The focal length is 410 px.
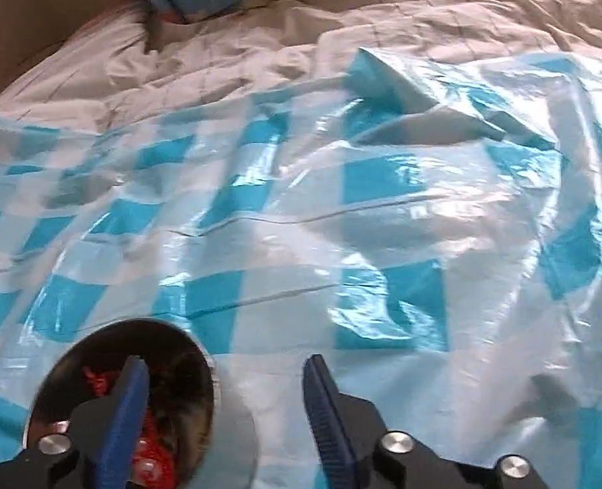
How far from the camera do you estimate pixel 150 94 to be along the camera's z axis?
544 millimetres

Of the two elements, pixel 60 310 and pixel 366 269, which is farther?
pixel 60 310

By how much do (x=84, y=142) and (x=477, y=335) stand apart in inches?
20.58

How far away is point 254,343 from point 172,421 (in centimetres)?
5.8

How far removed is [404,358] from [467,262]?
0.216ft

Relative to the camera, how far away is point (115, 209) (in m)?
0.345

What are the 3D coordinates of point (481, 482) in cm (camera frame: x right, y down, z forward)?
(4.1, 4.9, 7.0)

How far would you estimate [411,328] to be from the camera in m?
0.188

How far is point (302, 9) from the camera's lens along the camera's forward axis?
0.616 m

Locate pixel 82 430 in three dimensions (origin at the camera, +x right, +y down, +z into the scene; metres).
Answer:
(-0.048, 0.043, 0.075)

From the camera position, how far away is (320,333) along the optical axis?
19.7 centimetres

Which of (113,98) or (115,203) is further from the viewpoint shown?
(113,98)

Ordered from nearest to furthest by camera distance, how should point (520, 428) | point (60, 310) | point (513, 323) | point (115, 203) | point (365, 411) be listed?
point (365, 411), point (520, 428), point (513, 323), point (60, 310), point (115, 203)

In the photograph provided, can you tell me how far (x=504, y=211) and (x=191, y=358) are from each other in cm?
19.3

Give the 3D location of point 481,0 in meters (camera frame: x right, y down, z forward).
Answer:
(0.279, -0.351, 0.472)

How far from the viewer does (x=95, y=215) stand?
0.345m

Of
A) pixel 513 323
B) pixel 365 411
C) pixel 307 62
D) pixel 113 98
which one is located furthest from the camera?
pixel 113 98

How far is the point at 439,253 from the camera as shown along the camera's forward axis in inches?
8.51

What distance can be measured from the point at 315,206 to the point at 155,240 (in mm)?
120

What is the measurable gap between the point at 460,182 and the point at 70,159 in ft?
1.487

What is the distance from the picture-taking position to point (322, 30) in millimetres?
552

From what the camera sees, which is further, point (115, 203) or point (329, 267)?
point (115, 203)

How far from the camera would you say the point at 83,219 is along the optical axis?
1.131 feet
